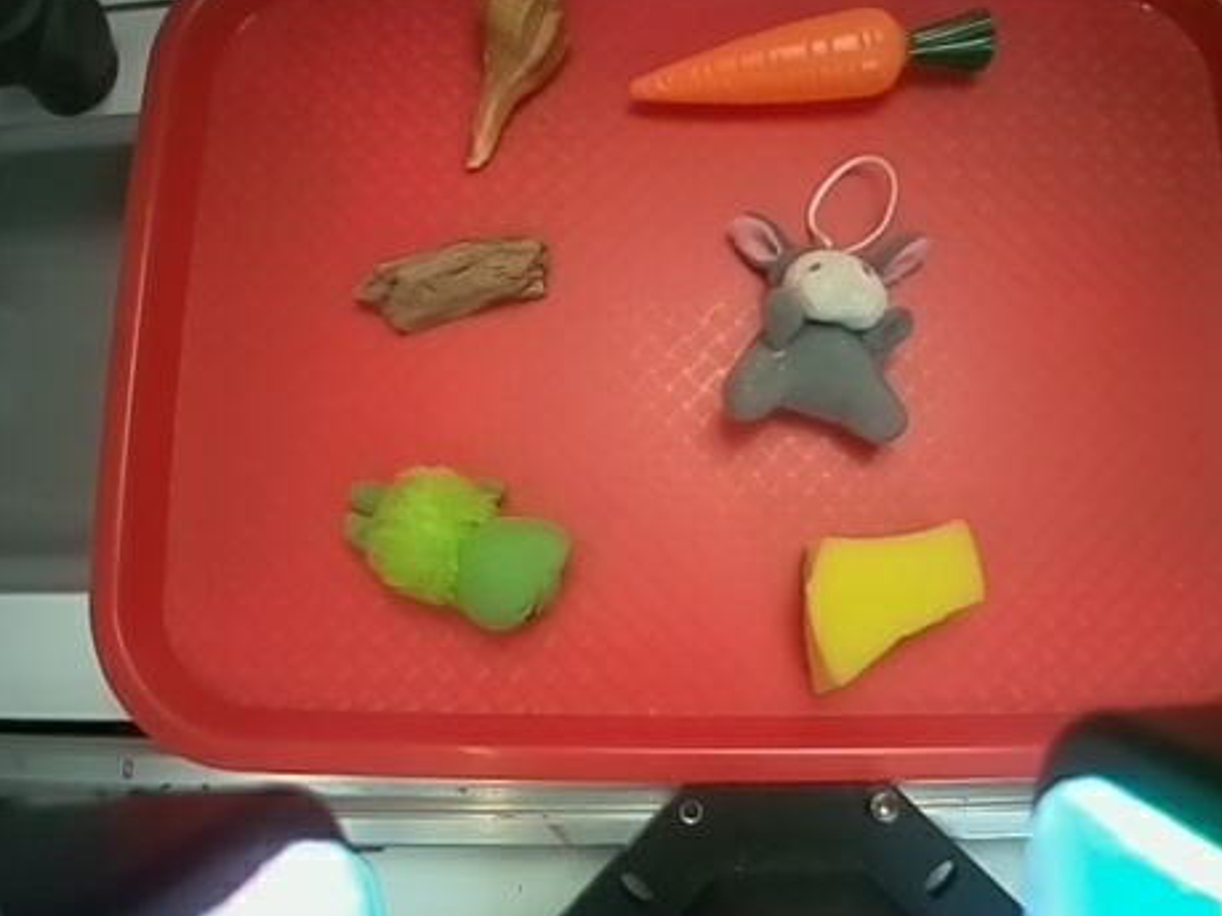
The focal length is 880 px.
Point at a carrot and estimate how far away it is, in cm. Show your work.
Pixel: (797, 59)
Edge pixels: (634, 99), (994, 27)
Size in pixels = √((994 − 634)² + (99 − 27)²) = 367 px
Real size ≈ 12.7 cm
Depth = focal length × real size / size in pixels = 880 × 12.7 / 367 = 30.5 cm
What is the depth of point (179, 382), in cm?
29.4
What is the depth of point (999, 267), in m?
0.307
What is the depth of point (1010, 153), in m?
0.312
